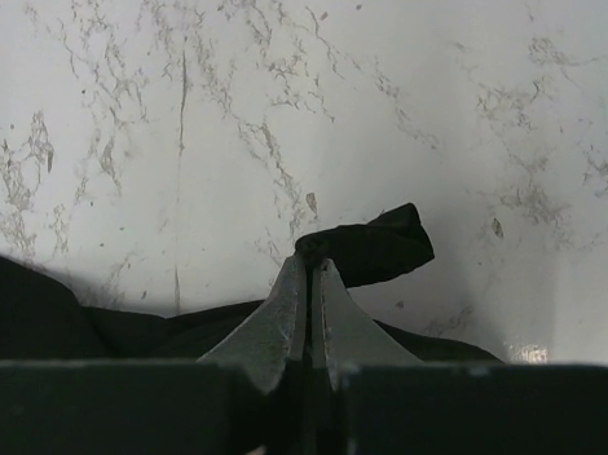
Query: At what distance from the camera does the spot at column 542, row 376 appear? No need to be exact. Don't use digits.
Result: Three centimetres.
Query: How far back from the lens is the spot at column 519, row 325? No need to be exact. Don't use digits.
Result: Thirty-one centimetres.
Query: From the spot at column 519, row 325, how far is the spot at column 538, row 353? No need to be exact. Don't use digits.
Result: Two centimetres.
Query: Tell me the distance from the camera to the spot at column 80, row 168. No need to be exact. Don't use digits.
Result: Forty-four centimetres.
Query: I'm wondering how far the spot at column 529, row 115 is from the spot at column 80, row 168. No need to be exact. Don't use digits.
Result: Thirty-six centimetres.
